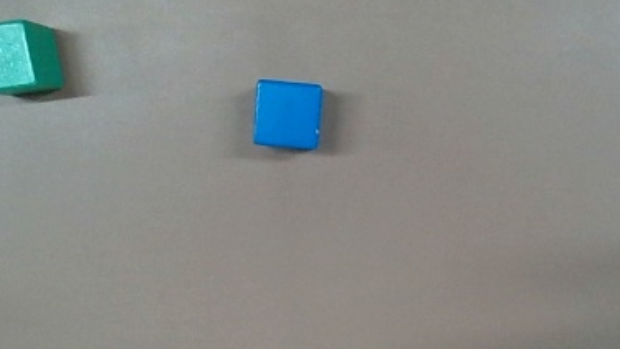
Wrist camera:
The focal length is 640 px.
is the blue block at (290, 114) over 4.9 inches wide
no
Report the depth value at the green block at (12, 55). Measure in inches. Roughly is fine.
Roughly 19 inches from the viewpoint.
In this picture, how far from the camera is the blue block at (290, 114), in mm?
It's 487 millimeters away.
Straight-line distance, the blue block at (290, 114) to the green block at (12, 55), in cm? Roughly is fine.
Looks like 22 centimeters.
